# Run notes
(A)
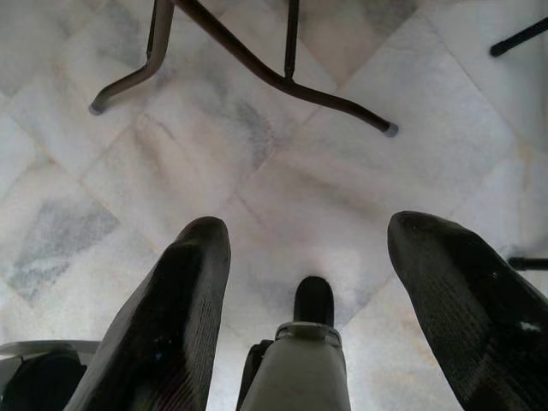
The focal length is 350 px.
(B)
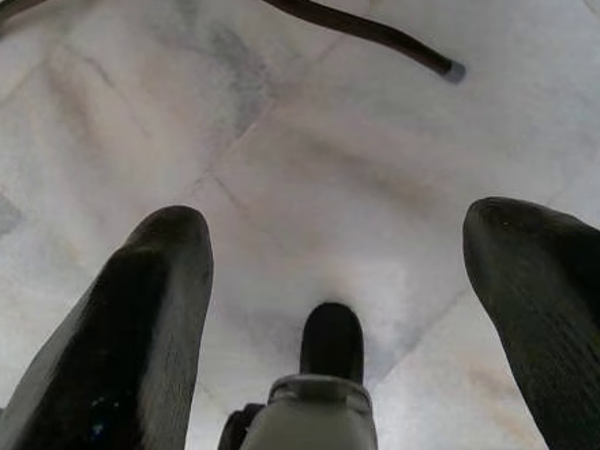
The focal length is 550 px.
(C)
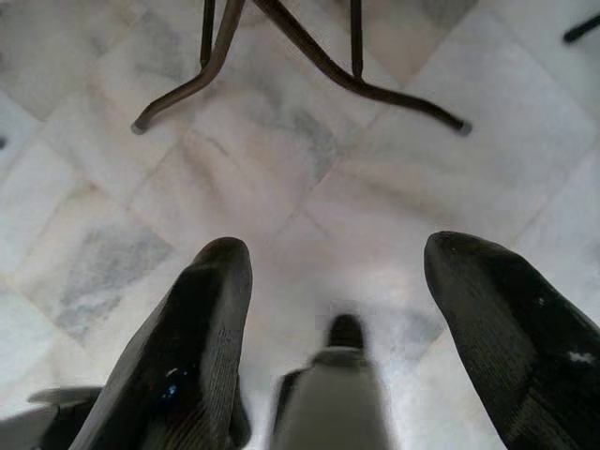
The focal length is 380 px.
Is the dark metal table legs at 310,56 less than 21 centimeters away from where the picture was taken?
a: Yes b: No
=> b: No
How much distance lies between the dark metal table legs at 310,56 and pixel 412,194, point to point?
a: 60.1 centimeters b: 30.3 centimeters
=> b: 30.3 centimeters
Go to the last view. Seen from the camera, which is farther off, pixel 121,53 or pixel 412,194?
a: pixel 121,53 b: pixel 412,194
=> a: pixel 121,53
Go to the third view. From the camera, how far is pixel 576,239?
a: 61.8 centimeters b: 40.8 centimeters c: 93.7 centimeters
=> a: 61.8 centimeters
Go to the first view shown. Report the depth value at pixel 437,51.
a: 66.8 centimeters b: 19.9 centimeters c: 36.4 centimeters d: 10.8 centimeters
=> a: 66.8 centimeters
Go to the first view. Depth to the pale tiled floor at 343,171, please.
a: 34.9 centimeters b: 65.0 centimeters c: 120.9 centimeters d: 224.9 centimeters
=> b: 65.0 centimeters
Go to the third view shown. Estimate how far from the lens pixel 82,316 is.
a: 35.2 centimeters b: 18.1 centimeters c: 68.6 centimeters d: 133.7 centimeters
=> c: 68.6 centimeters
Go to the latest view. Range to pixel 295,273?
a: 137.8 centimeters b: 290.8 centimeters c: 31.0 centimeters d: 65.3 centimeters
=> d: 65.3 centimeters
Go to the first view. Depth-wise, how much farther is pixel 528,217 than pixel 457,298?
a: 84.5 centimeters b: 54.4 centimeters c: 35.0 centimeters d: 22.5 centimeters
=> b: 54.4 centimeters
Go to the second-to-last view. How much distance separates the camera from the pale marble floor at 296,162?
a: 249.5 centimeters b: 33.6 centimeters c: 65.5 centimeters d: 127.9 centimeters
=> c: 65.5 centimeters
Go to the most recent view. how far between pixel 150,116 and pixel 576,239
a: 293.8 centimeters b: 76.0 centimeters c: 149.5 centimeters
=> b: 76.0 centimeters
